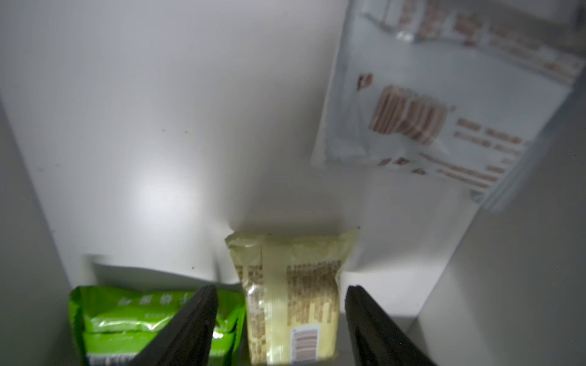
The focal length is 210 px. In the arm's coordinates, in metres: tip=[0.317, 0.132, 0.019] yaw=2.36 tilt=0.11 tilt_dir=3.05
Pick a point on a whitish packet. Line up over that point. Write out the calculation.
Whitish packet: at (427, 111)
Going straight down, the gripper lands at: (285, 296)
Offset right in the image ≈ 0.040 m
Offset up in the image ≈ 0.078 m
Image right, in the arm's axes = (cos(yaw), sin(yaw)) = (cos(2.36), sin(2.36)) = (-0.710, 0.704)
Image up, in the arm's axes = (-sin(yaw), cos(yaw)) = (-0.704, -0.710)
Move = offset right * image right + offset up * image up = 0.040 * (-0.710, 0.704) + 0.078 * (-0.704, -0.710) = (-0.083, -0.027) m
New position = tip + move = (0.317, 0.132) + (-0.083, -0.027) = (0.234, 0.105) m
Length of the move = sqrt((-0.083)^2 + (-0.027)^2) = 0.087 m
Already lined up (within 0.02 m)? 0.087 >= 0.02, so no
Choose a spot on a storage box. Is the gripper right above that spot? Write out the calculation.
Storage box: at (158, 127)
Going straight down, the gripper lands at: (285, 296)
Offset right in the image ≈ -0.044 m
Offset up in the image ≈ 0.070 m
Image right, in the arm's axes = (cos(yaw), sin(yaw)) = (cos(2.36), sin(2.36)) = (-0.710, 0.704)
Image up, in the arm's axes = (-sin(yaw), cos(yaw)) = (-0.704, -0.710)
Move = offset right * image right + offset up * image up = -0.044 * (-0.710, 0.704) + 0.070 * (-0.704, -0.710) = (-0.018, -0.081) m
New position = tip + move = (0.317, 0.132) + (-0.018, -0.081) = (0.299, 0.051) m
Length of the move = sqrt((-0.018)^2 + (-0.081)^2) = 0.083 m
Lined up (within 0.02 m)? 0.083 >= 0.02, so no
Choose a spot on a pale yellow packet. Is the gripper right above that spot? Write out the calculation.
Pale yellow packet: at (295, 252)
Going straight down, the gripper lands at: (285, 296)
Offset right in the image ≈ 0.003 m
Offset up in the image ≈ 0.027 m
Image right, in the arm's axes = (cos(yaw), sin(yaw)) = (cos(2.36), sin(2.36)) = (-0.710, 0.704)
Image up, in the arm's axes = (-sin(yaw), cos(yaw)) = (-0.704, -0.710)
Move = offset right * image right + offset up * image up = 0.003 * (-0.710, 0.704) + 0.027 * (-0.704, -0.710) = (-0.021, -0.017) m
New position = tip + move = (0.317, 0.132) + (-0.021, -0.017) = (0.296, 0.115) m
Length of the move = sqrt((-0.021)^2 + (-0.017)^2) = 0.027 m
Lined up (within 0.02 m)? 0.027 >= 0.02, so no
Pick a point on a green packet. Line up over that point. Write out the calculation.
Green packet: at (127, 314)
Going straight down, the gripper lands at: (285, 296)
Offset right in the image ≈ -0.069 m
Offset up in the image ≈ -0.002 m
Image right, in the arm's axes = (cos(yaw), sin(yaw)) = (cos(2.36), sin(2.36)) = (-0.710, 0.704)
Image up, in the arm's axes = (-sin(yaw), cos(yaw)) = (-0.704, -0.710)
Move = offset right * image right + offset up * image up = -0.069 * (-0.710, 0.704) + (-0.002) * (-0.704, -0.710) = (0.050, -0.047) m
New position = tip + move = (0.317, 0.132) + (0.050, -0.047) = (0.367, 0.085) m
Length of the move = sqrt(0.050^2 + (-0.047)^2) = 0.069 m
Already lined up (within 0.02 m)? 0.069 >= 0.02, so no
